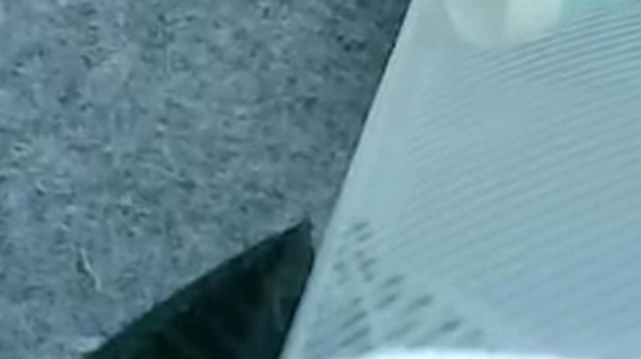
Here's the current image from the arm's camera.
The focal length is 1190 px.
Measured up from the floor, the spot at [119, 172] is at 0 mm.
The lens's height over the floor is 268 mm.
